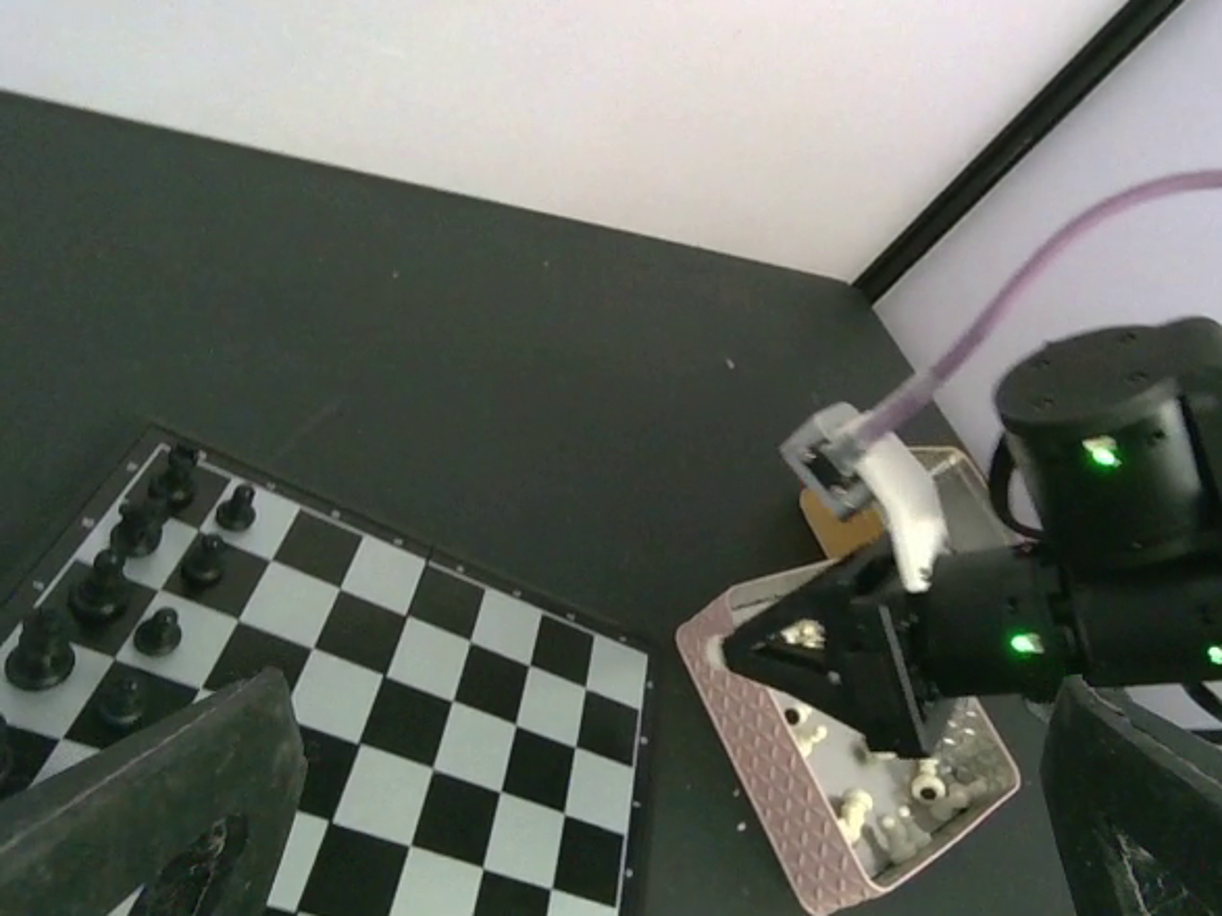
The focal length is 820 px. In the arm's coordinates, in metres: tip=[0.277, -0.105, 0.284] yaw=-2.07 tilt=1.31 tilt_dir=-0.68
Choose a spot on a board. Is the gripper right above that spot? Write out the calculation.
Board: at (473, 713)
Spot straight below the gripper: below the picture
Error right in the picture ≈ 0.061 m
Error up in the picture ≈ 0.133 m
Picture right, in the arm's axes = (cos(yaw), sin(yaw)) = (cos(-2.07), sin(-2.07)) = (-0.479, -0.878)
Picture up, in the arm's axes = (-sin(yaw), cos(yaw)) = (0.878, -0.479)
Move = error right × picture right + error up × picture up = 0.061 × (-0.479, -0.878) + 0.133 × (0.878, -0.479) = (0.088, -0.117) m
New position = tip + move = (0.277, -0.105) + (0.088, -0.117) = (0.365, -0.222) m
Distance to move = √(0.088² + (-0.117)²) = 0.146 m
Lined up (within 0.02 m)? 0.146 ≥ 0.02, so no
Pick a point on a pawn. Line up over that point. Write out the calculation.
Pawn: at (98, 598)
Spot straight below the gripper: below the picture
Error right in the picture ≈ -0.093 m
Error up in the picture ≈ 0.128 m
Picture right, in the arm's axes = (cos(yaw), sin(yaw)) = (cos(-2.07), sin(-2.07)) = (-0.479, -0.878)
Picture up, in the arm's axes = (-sin(yaw), cos(yaw)) = (0.878, -0.479)
Move = error right × picture right + error up × picture up = -0.093 × (-0.479, -0.878) + 0.128 × (0.878, -0.479) = (0.157, 0.020) m
New position = tip + move = (0.277, -0.105) + (0.157, 0.020) = (0.434, -0.085) m
Distance to move = √(0.157² + 0.020²) = 0.158 m
Already lined up (within 0.02 m)? 0.158 ≥ 0.02, so no
